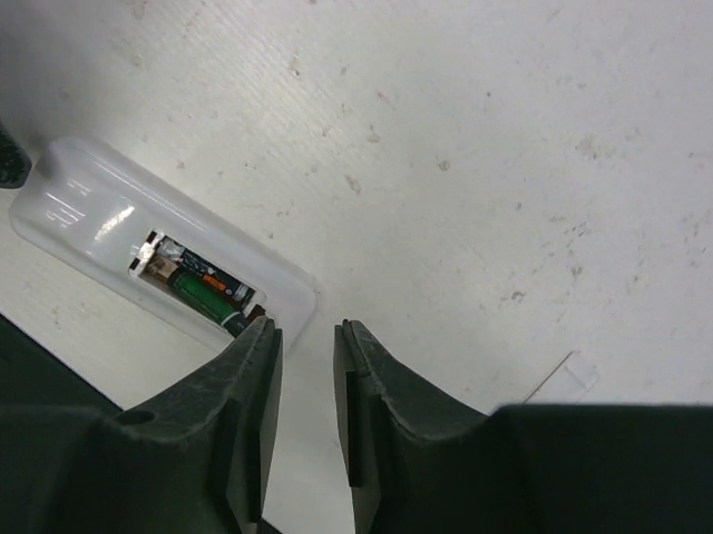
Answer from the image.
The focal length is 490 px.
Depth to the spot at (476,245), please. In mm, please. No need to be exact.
245 millimeters.
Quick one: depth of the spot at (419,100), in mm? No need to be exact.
227 millimeters.
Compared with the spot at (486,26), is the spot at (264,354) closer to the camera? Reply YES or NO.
YES.
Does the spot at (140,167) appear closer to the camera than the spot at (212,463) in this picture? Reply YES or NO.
NO.
